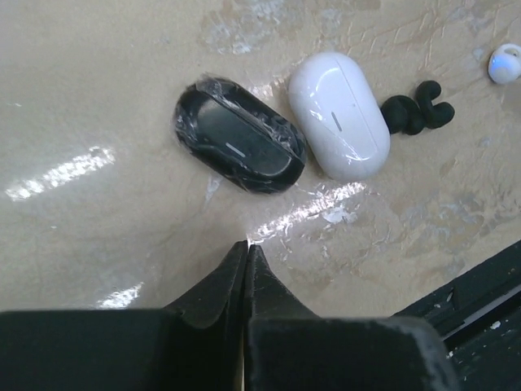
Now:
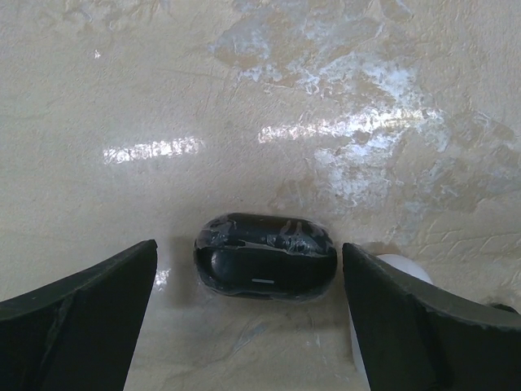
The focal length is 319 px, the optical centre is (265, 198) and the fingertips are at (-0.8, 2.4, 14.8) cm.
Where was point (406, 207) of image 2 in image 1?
[323, 15]
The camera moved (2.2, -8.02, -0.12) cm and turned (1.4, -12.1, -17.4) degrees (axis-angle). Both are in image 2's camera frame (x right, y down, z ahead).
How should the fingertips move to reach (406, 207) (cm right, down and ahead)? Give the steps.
Match in image 1: (323, 15)
Lens distortion: small
Corrected for the turn = (323, 15) rotated by (-1.4, 12.1, 17.4) degrees = (451, 48)
Parallax in y = 48 - 207 = -159 px
Pixels from centre = 48 - 198 = -150 px
Depth = (focal length * move down - pixels from centre * move ahead) / parallax = (319 * (-8.02) - (-150) * (-0.12)) / (-159) = (-2558.38 - 18) / (-159) = -2576.38 / (-159) = 16.2 cm
Right of the camera = (x - centre x) * depth / focal length = (406 - 265) * 16.2 / 319 = 7.2 cm
Down from the camera = (y - centre y) * depth / focal length = (207 - 198) * 16.2 / 319 = 0.5 cm
From the fingertips = (right, down, depth) - fingertips = (7.2, 0.5, 16.2) - (-0.8, 2.4, 14.8) = (8.0, -1.9, 1.4) cm
Between the fingers? no
